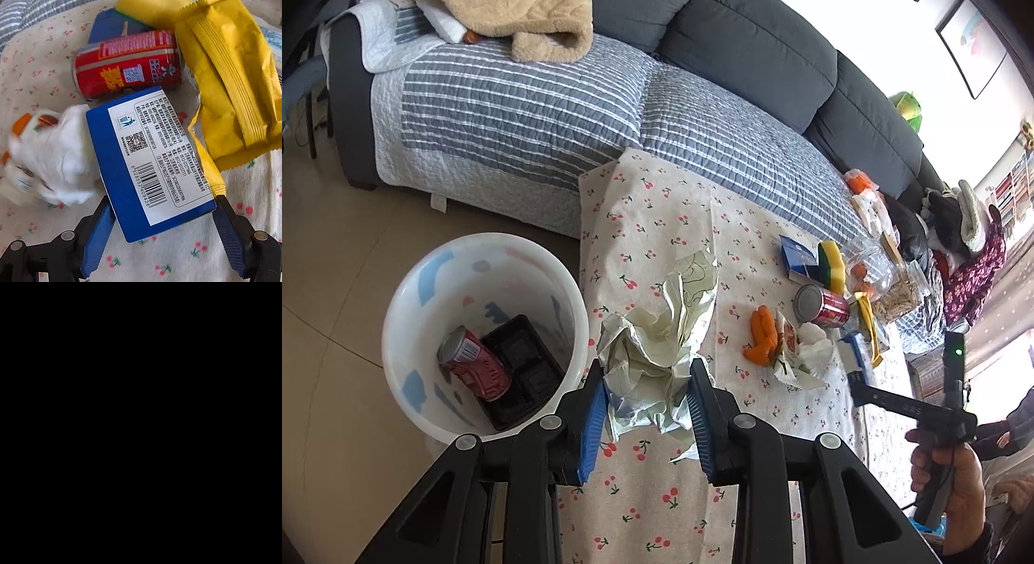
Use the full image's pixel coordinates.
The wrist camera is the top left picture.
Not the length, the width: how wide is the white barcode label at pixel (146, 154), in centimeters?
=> approx. 3.9 cm
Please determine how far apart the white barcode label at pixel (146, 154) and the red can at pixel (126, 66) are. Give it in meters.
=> approx. 0.065 m
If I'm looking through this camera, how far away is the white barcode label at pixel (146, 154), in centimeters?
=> approx. 10.3 cm
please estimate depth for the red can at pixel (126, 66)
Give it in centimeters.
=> approx. 11.5 cm
